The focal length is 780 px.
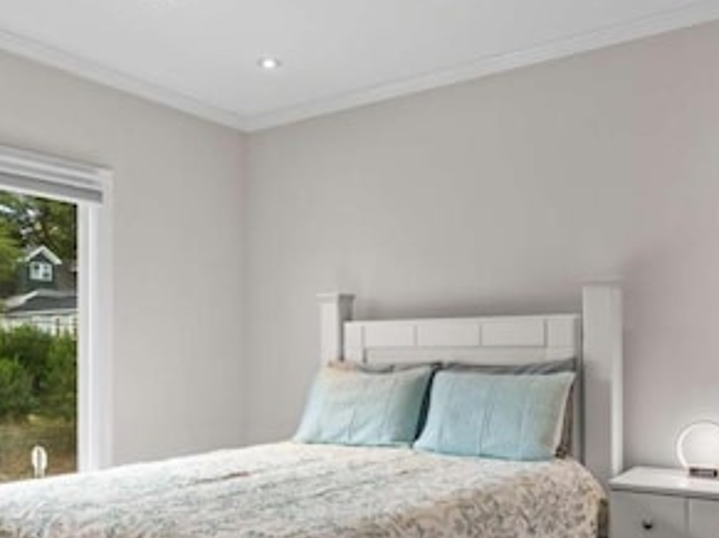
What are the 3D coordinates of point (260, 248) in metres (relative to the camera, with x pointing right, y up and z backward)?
(-0.61, 0.11, -4.79)

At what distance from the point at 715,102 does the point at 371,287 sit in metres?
1.84

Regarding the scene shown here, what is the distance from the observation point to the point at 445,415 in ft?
11.1

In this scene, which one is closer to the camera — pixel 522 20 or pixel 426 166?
pixel 522 20

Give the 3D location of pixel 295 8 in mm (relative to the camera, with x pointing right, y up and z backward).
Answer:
(-274, 1066, -3394)

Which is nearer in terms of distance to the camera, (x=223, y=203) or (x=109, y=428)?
(x=109, y=428)

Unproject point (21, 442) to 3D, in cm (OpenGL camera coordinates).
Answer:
(-163, -84, -362)

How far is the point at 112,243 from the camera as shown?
3971 millimetres

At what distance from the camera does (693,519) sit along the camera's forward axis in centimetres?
286

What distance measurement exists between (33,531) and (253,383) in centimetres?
270

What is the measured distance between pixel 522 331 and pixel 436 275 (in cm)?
63

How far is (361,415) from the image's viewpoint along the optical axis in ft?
11.8

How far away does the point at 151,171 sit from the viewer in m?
4.25

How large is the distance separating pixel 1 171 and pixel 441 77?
2169mm

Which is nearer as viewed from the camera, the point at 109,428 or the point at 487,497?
the point at 487,497

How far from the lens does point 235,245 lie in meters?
4.79

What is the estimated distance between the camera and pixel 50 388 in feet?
12.4

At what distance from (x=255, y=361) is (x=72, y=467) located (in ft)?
4.34

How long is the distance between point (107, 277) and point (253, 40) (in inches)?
53.4

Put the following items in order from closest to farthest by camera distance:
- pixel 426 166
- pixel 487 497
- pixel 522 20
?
pixel 487 497 → pixel 522 20 → pixel 426 166

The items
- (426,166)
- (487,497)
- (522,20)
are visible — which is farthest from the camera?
(426,166)

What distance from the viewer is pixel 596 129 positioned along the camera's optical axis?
369cm

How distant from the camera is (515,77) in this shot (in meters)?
3.94
